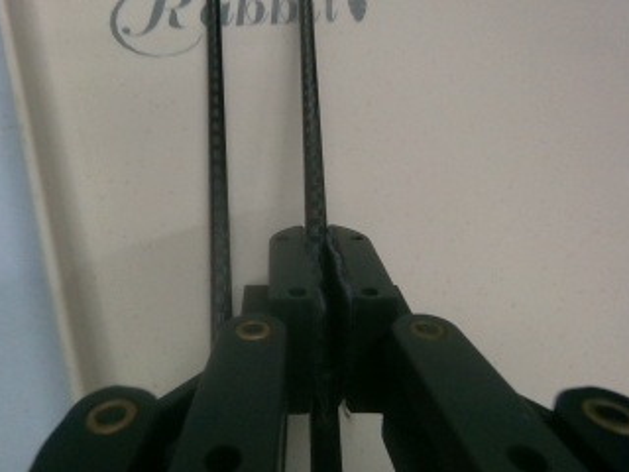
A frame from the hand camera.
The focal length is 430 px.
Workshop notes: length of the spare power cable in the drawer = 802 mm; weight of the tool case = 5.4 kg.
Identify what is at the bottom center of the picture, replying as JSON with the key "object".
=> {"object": "black robot gripper mechanism"}
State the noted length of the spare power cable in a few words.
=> 802 mm
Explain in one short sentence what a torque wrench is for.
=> A torque wrench tightens a bolt or nut to a specific torque.
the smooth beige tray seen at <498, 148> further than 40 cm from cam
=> No
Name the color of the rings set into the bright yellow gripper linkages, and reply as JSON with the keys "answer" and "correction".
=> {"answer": "brass or gold", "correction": "The gripper linkages are black, not bright yellow."}
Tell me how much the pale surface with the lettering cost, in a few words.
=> Can't tell from the photo.
